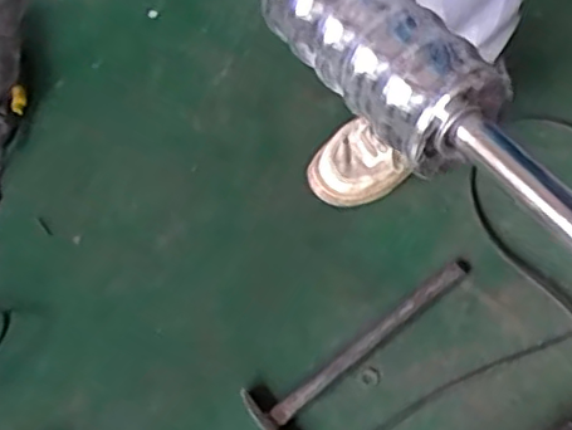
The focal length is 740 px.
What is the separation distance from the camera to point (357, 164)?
3.148 feet

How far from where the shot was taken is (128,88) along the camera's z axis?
3.728 ft

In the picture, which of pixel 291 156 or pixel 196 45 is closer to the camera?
pixel 291 156

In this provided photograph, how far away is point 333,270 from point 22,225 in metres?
0.41

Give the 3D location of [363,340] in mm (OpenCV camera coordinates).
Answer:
(97, 154, 897)

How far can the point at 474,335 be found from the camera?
2.901 feet

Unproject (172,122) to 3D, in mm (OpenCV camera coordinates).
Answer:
(-155, -128, 1083)

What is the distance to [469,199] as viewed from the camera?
3.165 ft

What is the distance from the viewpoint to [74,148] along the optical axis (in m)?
1.07

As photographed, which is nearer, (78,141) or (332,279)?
(332,279)

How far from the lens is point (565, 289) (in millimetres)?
917

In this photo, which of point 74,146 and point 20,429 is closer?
point 20,429

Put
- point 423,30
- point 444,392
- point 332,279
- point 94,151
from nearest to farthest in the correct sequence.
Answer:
point 423,30, point 444,392, point 332,279, point 94,151

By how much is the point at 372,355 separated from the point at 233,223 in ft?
0.83

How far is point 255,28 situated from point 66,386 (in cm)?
56.9

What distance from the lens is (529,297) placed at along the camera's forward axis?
0.90m

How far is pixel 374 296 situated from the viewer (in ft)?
3.05

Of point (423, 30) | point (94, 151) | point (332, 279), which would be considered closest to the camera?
point (423, 30)

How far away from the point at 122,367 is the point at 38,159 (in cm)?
32.3

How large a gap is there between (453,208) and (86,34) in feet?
2.00

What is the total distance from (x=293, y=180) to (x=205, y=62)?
0.25 meters

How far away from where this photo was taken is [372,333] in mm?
899

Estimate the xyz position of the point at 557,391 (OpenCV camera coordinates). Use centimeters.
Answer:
(32.2, 20.9, 83.7)
